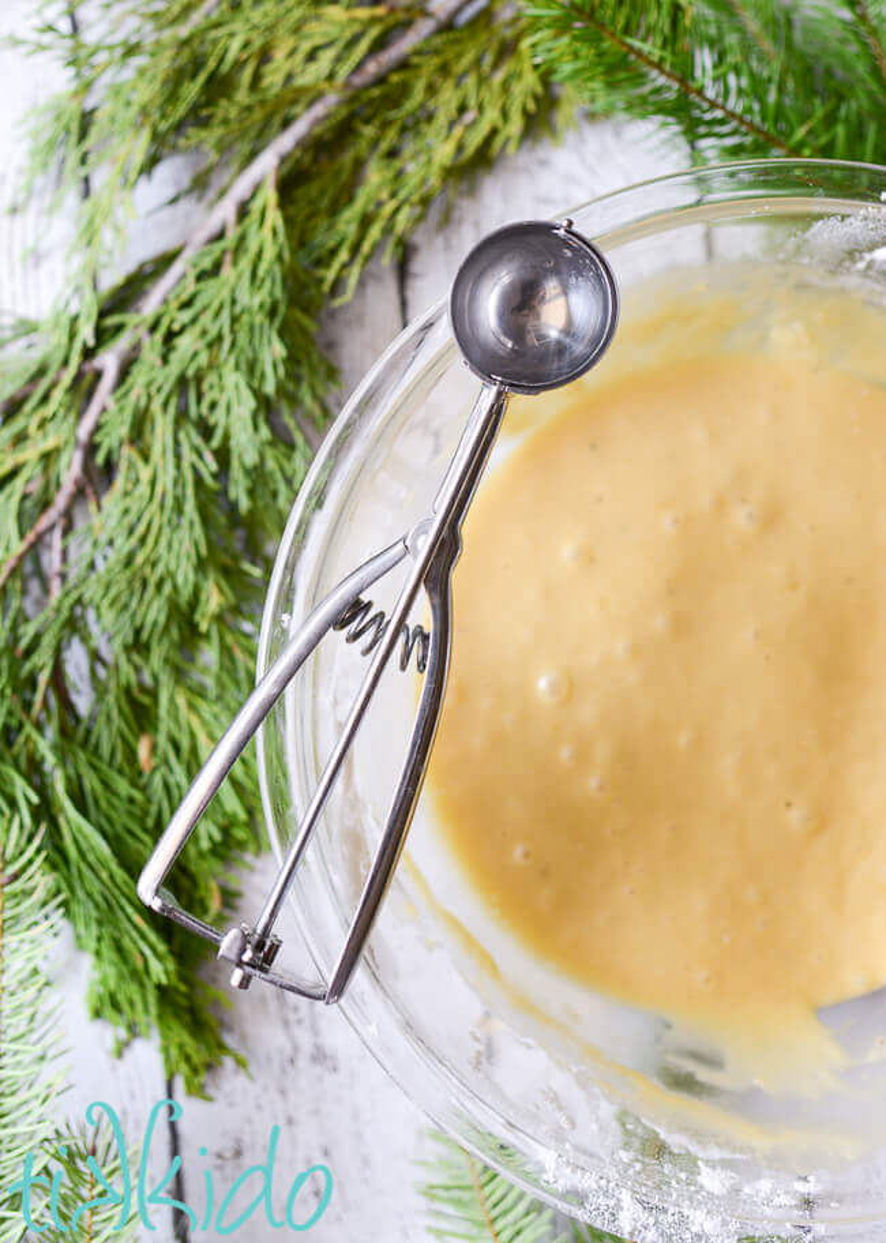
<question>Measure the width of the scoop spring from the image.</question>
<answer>About 0.010 m.</answer>
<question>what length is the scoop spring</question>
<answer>About 0.021 m.</answer>
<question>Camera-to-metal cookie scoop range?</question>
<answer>About 0.406 m.</answer>
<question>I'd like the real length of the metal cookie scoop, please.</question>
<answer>About 0.182 m.</answer>
